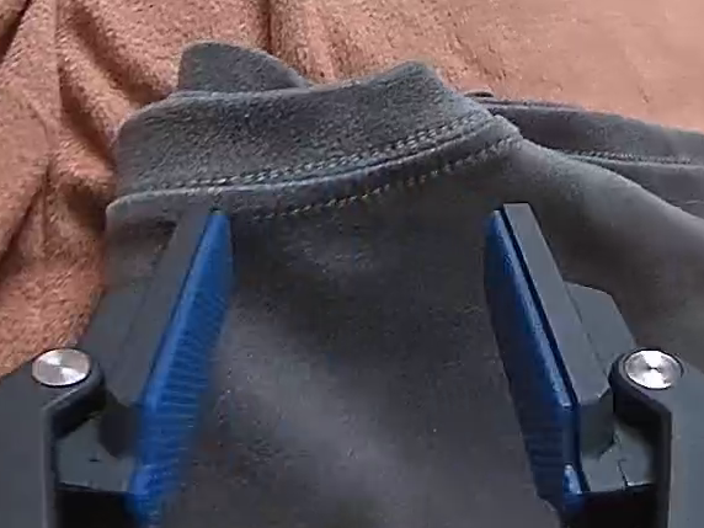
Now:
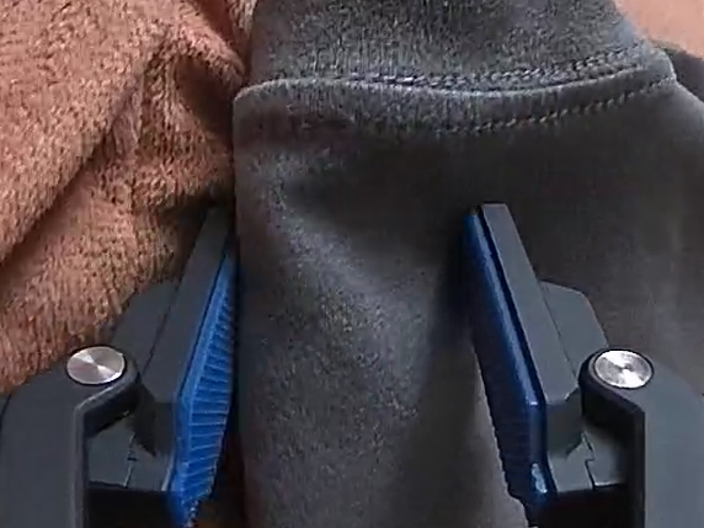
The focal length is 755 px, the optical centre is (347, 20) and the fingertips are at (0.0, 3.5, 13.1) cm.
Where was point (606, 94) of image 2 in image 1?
[428, 166]
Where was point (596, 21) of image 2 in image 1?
[413, 103]
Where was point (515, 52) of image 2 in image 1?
[327, 143]
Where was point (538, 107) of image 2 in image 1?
[357, 187]
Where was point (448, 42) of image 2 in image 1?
[255, 145]
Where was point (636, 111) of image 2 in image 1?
[472, 176]
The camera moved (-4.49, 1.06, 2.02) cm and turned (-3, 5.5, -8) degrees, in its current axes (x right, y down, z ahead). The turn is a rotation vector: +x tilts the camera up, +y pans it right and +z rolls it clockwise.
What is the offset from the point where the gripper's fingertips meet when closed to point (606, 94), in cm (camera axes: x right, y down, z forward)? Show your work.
Match in image 1: (428, 166)
Lens distortion: small
Corrected for the turn = (428, 166) rotated by (3, -5.5, 8) degrees = (337, 130)
Parallax in x = 337 - 606 = -269 px
Pixels from centre = 337 - 347 = -10 px
Depth = (focal length * move right - pixels from centre * move ahead) / parallax = (755 * (-4.49) - (-10) * 2.02) / (-269) = (-3389.95 - (-20.2)) / (-269) = -3369.75 / (-269) = 12.5 cm
Right of the camera ~ 4.5 cm
Down from the camera ~ 1.3 cm
From the fingertips = (right, down, depth) - fingertips = (4.5, 1.3, 12.5) - (0.0, 3.5, 13.1) = (4.5, -2.2, -0.6) cm
Between the fingers? no
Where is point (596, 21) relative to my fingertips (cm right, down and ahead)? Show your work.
Match in image 1: (413, 103)
Lens distortion: small
Corrected for the turn = (413, 103) rotated by (3, -5.5, 8) degrees = (331, 66)
Parallax in x = 331 - 596 = -265 px
Pixels from centre = 331 - 347 = -16 px
Depth = (focal length * move right - pixels from centre * move ahead) / parallax = (755 * (-4.49) - (-16) * 2.02) / (-265) = (-3389.95 - (-32.32)) / (-265) = -3357.63 / (-265) = 12.7 cm
Right of the camera ~ 4.4 cm
Down from the camera ~ 0.0 cm
From the fingertips = (right, down, depth) - fingertips = (4.4, 0.0, 12.7) - (0.0, 3.5, 13.1) = (4.4, -3.5, -0.4) cm
Between the fingers? no
